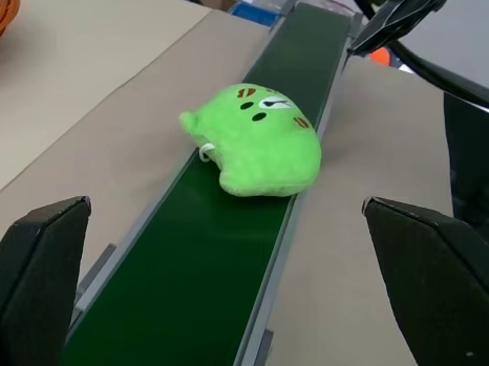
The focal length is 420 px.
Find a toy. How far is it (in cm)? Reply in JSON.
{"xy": [259, 142], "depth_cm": 25.0}
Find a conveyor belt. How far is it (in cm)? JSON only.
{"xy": [202, 279], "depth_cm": 20.2}
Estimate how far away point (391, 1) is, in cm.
19.8
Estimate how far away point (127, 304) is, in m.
0.187
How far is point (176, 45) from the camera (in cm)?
56.3
